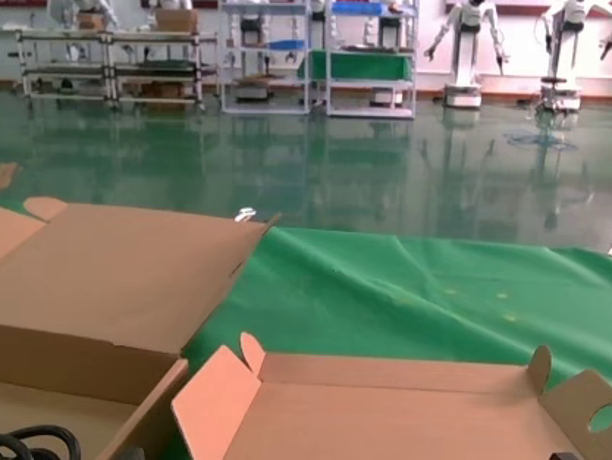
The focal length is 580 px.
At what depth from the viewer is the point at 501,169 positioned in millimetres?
4129

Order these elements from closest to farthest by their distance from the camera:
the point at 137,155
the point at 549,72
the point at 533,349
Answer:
the point at 533,349 < the point at 137,155 < the point at 549,72

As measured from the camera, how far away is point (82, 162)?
422.1 centimetres

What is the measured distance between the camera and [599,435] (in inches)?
15.01

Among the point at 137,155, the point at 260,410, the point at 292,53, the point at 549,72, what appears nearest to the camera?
the point at 260,410

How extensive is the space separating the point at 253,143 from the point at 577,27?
306.8 centimetres

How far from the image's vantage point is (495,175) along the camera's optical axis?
4.009m

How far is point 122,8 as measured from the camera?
634.9cm

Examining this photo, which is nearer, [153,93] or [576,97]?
[576,97]

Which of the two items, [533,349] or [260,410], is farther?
[533,349]

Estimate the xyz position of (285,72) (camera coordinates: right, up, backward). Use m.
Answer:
(-0.212, 1.644, -6.038)

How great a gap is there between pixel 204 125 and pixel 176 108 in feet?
3.103

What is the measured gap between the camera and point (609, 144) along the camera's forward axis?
480.2 cm

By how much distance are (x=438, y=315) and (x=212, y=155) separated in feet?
13.124

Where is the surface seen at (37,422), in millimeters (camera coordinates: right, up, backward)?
(-204, -146, -442)

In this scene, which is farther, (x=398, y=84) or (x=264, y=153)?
(x=398, y=84)

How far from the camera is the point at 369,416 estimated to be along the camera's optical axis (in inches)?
17.07

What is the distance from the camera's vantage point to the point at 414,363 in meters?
0.521

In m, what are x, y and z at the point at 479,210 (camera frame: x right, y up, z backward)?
(1.022, 0.112, -3.358)

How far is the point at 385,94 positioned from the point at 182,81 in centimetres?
213.7

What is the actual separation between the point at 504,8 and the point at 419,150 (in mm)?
2207

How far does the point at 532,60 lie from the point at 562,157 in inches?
73.40

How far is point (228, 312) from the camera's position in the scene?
0.624 metres
